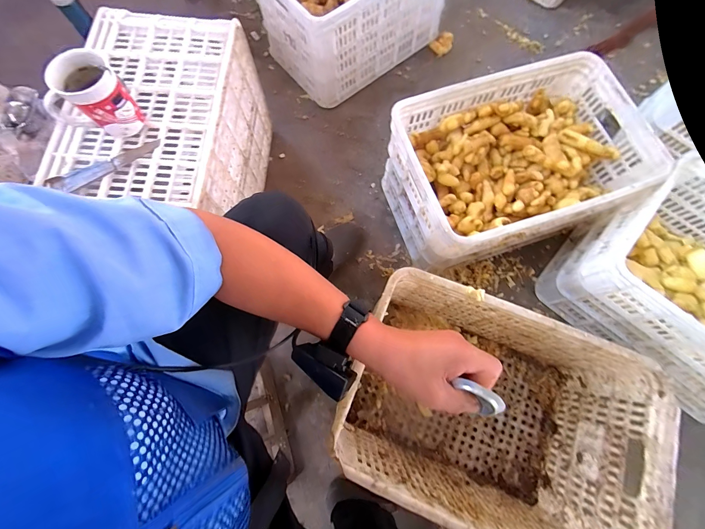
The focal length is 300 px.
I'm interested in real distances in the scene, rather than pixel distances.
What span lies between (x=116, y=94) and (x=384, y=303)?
22.38 inches

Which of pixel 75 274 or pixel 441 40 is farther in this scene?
pixel 441 40

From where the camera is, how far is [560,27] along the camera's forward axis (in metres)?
1.15

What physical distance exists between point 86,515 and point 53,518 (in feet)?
0.05

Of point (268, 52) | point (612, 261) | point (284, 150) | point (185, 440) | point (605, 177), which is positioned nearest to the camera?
point (185, 440)

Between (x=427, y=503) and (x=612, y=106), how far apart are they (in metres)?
0.90

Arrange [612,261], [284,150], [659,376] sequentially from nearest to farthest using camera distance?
1. [659,376]
2. [612,261]
3. [284,150]

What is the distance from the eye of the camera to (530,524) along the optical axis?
1.881 ft

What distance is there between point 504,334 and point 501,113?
532mm

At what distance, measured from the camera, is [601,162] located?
30.02 inches

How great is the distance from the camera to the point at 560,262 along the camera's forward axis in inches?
31.91

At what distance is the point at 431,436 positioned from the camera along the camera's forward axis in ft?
2.43

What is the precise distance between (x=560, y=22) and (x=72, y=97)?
5.100ft

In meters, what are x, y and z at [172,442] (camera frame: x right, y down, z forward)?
(-0.145, 0.143, 0.243)

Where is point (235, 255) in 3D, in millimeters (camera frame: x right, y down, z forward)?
(-114, -8, 296)

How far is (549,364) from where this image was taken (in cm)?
77.3

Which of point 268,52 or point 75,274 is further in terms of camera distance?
point 268,52

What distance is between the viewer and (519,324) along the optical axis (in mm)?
592

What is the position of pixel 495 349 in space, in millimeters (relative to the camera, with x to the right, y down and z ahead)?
(370, 221, 786)

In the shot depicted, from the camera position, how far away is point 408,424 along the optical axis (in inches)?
29.39

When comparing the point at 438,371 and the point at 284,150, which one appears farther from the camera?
the point at 284,150

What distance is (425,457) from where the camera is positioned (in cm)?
71.1

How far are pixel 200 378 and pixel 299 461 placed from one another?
51.5cm
